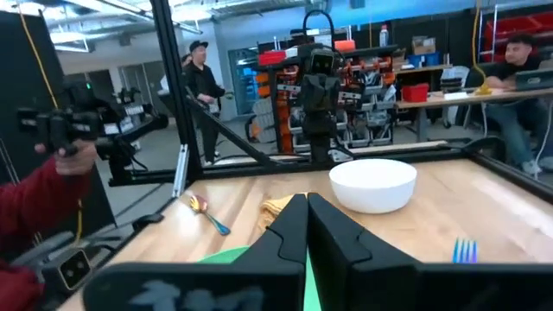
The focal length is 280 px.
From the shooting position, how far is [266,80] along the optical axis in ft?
8.977

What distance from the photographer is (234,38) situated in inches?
191.70

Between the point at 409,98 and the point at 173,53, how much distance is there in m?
2.055

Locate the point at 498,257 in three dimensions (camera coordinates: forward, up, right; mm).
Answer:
(346, -128, 277)

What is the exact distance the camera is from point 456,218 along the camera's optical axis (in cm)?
44.2

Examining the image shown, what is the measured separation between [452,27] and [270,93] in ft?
8.606

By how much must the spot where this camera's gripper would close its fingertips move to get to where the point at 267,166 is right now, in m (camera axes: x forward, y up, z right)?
(0.667, -0.010, -0.042)

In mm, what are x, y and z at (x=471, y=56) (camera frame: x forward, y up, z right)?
(3374, 1222, 2366)

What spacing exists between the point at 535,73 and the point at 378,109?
116.6 centimetres

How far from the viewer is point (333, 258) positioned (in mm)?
69

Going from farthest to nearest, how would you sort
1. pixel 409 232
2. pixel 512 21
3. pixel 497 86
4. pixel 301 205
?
1. pixel 512 21
2. pixel 497 86
3. pixel 409 232
4. pixel 301 205

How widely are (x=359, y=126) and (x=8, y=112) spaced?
2.449 m

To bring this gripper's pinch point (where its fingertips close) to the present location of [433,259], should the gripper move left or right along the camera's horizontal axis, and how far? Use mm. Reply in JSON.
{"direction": "right", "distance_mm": 191}

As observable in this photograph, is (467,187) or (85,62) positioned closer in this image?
(467,187)

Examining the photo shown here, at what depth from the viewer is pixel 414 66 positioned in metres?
3.419

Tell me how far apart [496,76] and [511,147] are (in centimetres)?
66.2

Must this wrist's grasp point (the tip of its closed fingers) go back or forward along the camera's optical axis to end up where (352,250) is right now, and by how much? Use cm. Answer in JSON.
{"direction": "back", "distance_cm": 4.7}

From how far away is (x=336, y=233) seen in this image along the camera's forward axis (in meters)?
0.071

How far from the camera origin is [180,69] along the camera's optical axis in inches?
28.36

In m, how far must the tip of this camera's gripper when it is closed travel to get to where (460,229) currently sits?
0.415

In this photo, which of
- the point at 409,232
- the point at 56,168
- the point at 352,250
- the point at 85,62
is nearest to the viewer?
the point at 352,250

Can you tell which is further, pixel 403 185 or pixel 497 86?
pixel 497 86

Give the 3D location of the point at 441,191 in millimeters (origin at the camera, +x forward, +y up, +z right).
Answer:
(543, -69, 321)

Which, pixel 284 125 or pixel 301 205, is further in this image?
pixel 284 125

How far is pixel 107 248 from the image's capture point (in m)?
0.478

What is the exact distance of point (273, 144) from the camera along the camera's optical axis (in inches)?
110.93

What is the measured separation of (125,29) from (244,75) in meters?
2.093
